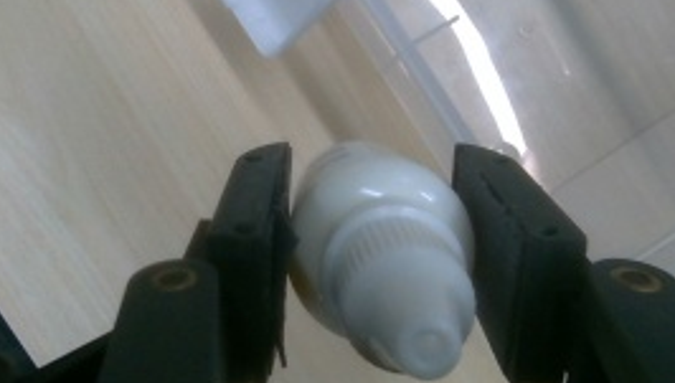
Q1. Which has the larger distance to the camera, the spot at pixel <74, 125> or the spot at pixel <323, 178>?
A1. spot at pixel <74, 125>

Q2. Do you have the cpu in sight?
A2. no

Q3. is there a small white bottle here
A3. yes

